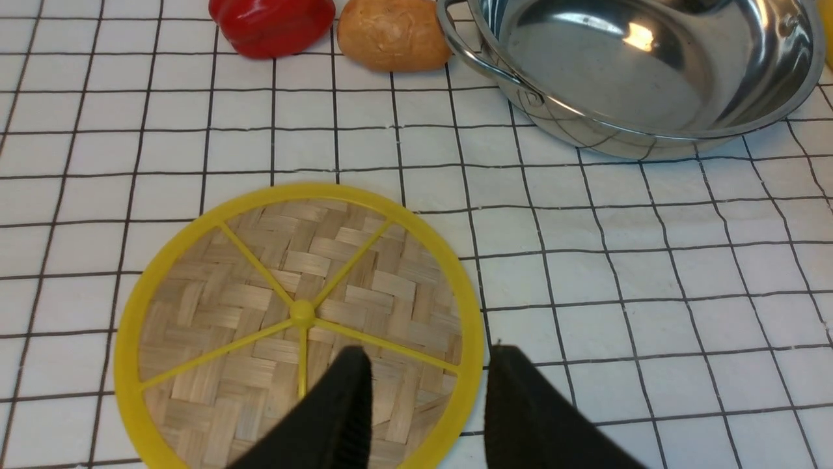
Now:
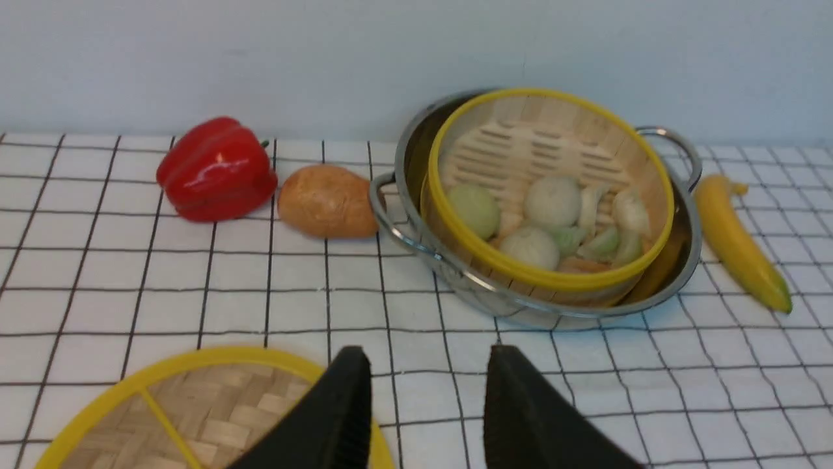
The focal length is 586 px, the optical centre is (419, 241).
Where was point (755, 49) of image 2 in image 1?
out of view
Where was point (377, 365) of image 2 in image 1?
[452, 200]
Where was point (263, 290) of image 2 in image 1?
[330, 129]
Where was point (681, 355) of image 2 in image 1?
[788, 185]
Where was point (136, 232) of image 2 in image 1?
[196, 72]
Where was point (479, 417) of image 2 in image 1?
[561, 250]
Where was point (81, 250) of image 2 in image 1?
[143, 92]
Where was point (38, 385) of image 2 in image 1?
[122, 222]
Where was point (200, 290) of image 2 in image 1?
[267, 129]
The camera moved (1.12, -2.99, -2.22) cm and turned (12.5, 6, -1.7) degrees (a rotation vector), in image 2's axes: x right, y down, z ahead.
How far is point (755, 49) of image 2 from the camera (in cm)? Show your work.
Match in image 1: out of view, so can't triangulate
Estimated depth ≈ 61.9 cm
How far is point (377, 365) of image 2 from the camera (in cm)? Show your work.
Match in image 1: (452, 200)
Lens distortion: small
With the camera's turn undone = (452, 200) rotated by (-12.5, -6, 1.7) degrees = (390, 329)
Parallax in y = 329 - 365 = -36 px
Pixels from centre = 329 - 241 = 88 px
Depth = (focal length · move down - pixels from centre · move ahead) / parallax = (586 · (-2.99) - 88 · (-2.22)) / (-36) = (-1752.14 - (-195.36)) / (-36) = -1556.78 / (-36) = 43.2 cm
